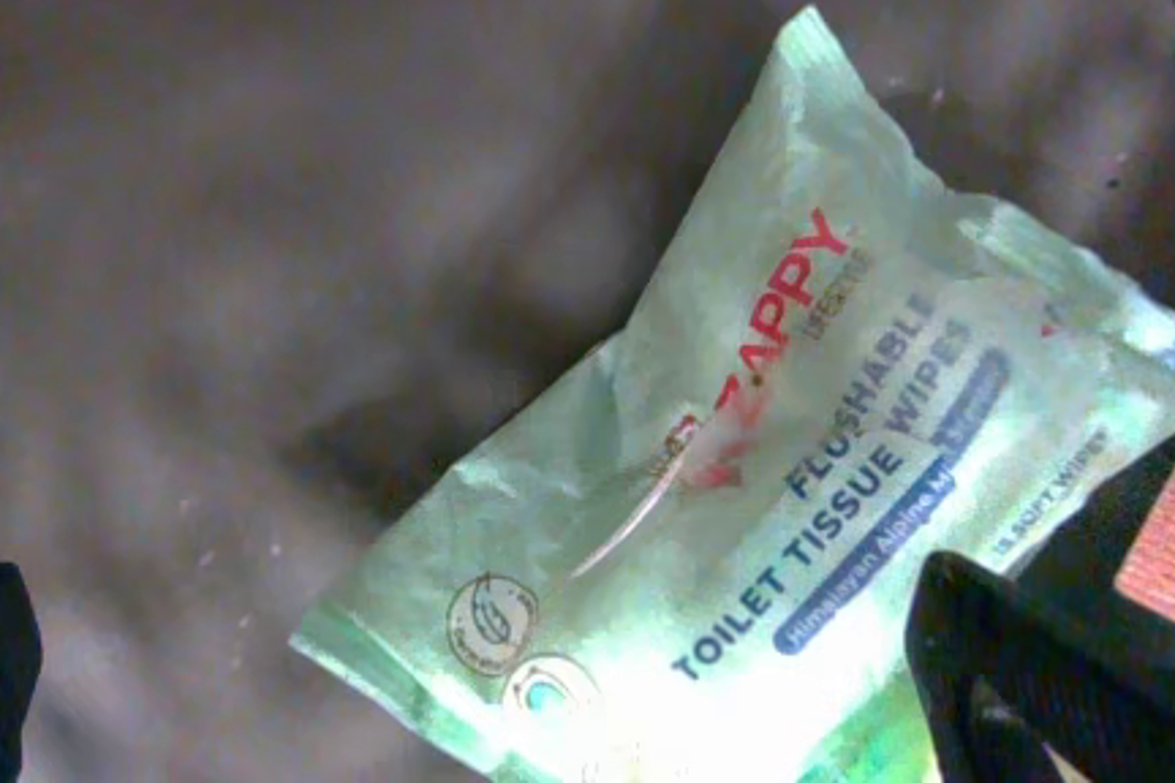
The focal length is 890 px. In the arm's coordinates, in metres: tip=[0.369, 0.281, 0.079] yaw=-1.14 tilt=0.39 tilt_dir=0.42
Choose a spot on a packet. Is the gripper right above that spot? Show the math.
Packet: pixel (885, 376)
Going straight down, the gripper lands at: (470, 493)
Error right in the picture ≈ 0.054 m
Error up in the picture ≈ 0.022 m
Picture right, in the arm's axes = (cos(yaw), sin(yaw)) = (cos(-1.14), sin(-1.14)) = (0.418, -0.909)
Picture up, in the arm's axes = (-sin(yaw), cos(yaw)) = (0.909, 0.418)
Move = error right × picture right + error up × picture up = 0.054 × (0.418, -0.909) + 0.022 × (0.909, 0.418) = (0.043, -0.040) m
New position = tip + move = (0.369, 0.281) + (0.043, -0.040) = (0.412, 0.241) m
Length of the move = √(0.043² + (-0.040)²) = 0.059 m
Lined up (within 0.02 m)? 0.059 ≥ 0.02, so no
